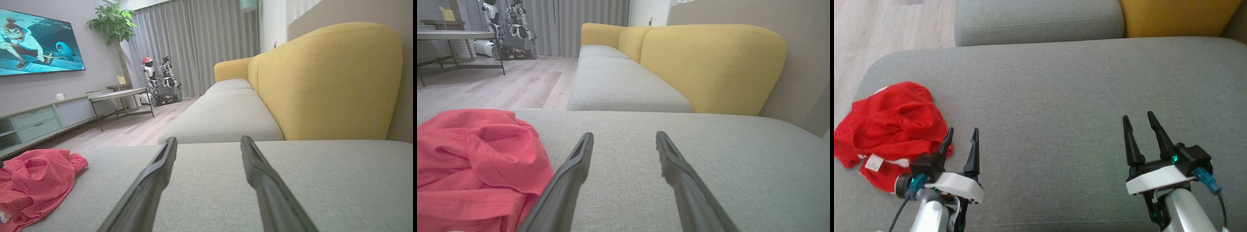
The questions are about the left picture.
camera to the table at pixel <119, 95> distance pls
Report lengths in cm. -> 208.4cm.
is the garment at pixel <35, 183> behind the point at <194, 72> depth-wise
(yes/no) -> No.
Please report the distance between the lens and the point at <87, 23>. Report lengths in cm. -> 260.9cm.
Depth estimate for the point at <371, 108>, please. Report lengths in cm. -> 47.4cm.
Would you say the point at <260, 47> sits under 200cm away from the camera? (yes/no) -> No.
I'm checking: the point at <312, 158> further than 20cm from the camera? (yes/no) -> Yes.
